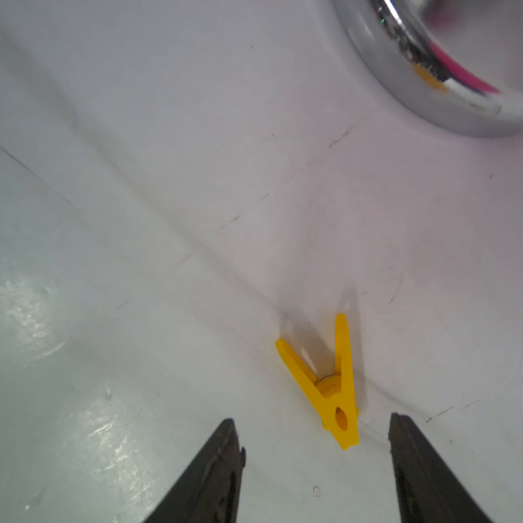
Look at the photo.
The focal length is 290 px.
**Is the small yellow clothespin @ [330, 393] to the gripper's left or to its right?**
right

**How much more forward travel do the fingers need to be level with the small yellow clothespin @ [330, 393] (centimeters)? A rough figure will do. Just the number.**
3

